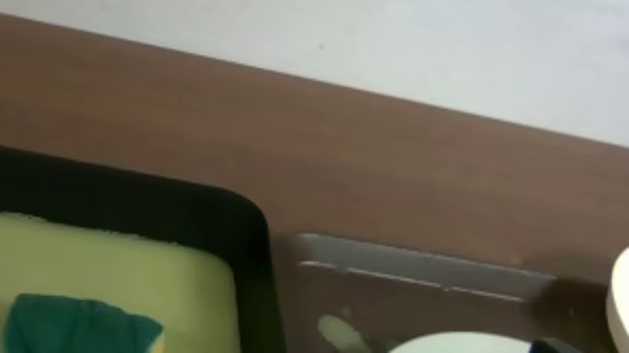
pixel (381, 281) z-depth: 42.1 centimeters
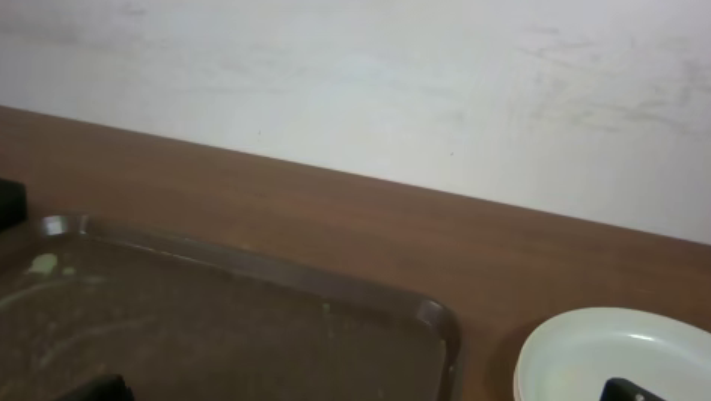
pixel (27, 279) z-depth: 40.1 centimeters
